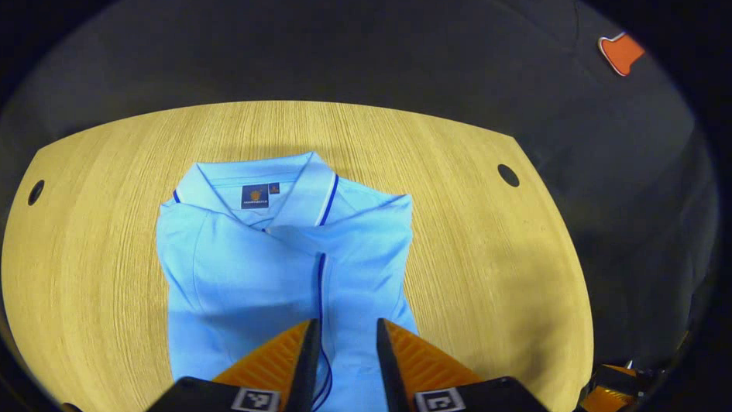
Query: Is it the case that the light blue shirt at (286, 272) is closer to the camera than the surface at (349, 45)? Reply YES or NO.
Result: YES
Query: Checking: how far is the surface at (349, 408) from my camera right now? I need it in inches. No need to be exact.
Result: 6 in or so.
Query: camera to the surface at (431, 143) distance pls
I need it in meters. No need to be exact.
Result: About 0.39 m.
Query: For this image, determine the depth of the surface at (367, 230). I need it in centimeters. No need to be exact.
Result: Estimated at 24 cm.
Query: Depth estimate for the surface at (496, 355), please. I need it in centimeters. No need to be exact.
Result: Maybe 21 cm.
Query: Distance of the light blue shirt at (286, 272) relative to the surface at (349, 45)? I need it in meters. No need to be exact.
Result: ~0.34 m
